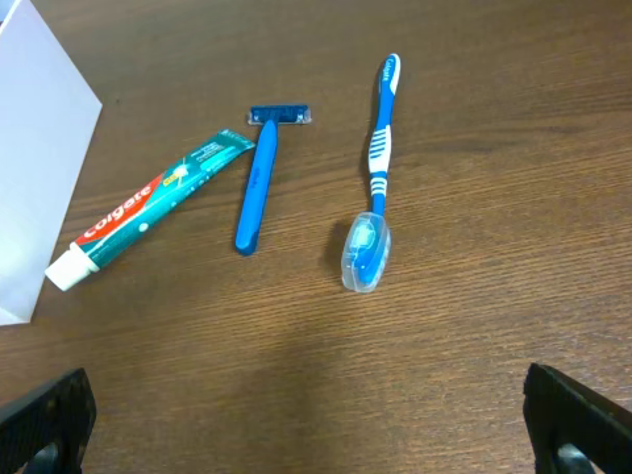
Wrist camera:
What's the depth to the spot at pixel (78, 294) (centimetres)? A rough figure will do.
24 cm.
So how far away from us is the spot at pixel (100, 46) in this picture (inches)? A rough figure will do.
15 in.
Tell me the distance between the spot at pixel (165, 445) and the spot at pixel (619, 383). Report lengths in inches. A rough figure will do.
8 in.
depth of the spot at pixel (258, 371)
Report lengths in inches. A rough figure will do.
8 in.
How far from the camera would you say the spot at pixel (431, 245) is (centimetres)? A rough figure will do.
23 cm.
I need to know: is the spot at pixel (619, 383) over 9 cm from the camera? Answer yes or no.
Yes.
